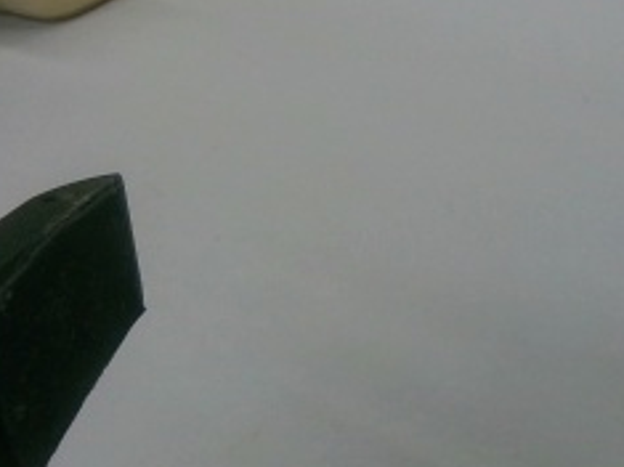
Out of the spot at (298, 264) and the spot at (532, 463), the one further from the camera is the spot at (298, 264).
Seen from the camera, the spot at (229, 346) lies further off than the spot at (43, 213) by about 10.2cm.
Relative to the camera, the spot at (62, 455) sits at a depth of 16.5cm.
